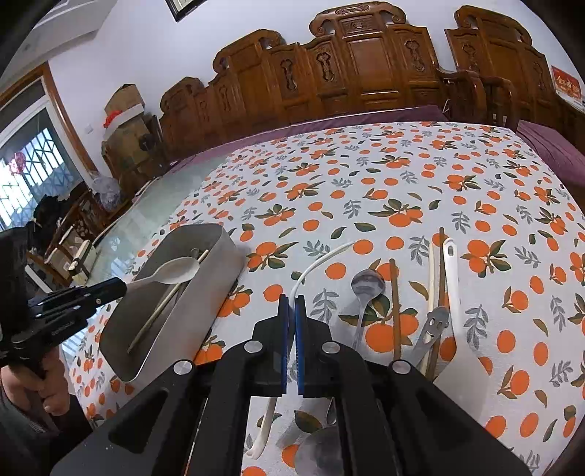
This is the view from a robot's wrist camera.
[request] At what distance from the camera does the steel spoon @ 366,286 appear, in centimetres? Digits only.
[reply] 19.7
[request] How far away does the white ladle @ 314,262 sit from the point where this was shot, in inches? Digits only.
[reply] 9.5
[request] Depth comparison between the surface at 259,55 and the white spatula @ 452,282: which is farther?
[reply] surface at 259,55
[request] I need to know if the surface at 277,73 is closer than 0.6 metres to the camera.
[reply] no
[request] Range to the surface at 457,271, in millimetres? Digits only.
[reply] 168
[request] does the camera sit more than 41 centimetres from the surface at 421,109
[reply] yes
